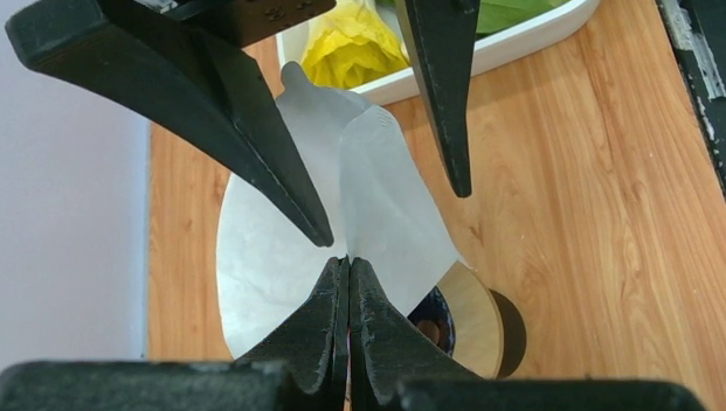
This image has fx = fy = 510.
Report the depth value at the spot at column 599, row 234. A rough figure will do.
Looks like 0.45 meters.
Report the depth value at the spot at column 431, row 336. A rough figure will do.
Looks like 0.36 meters.
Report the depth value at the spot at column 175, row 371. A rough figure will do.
Looks like 0.03 meters.
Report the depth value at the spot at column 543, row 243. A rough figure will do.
Looks like 0.47 meters.
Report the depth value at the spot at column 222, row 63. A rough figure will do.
Looks like 0.15 meters.
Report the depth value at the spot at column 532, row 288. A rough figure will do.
Looks like 0.46 meters.
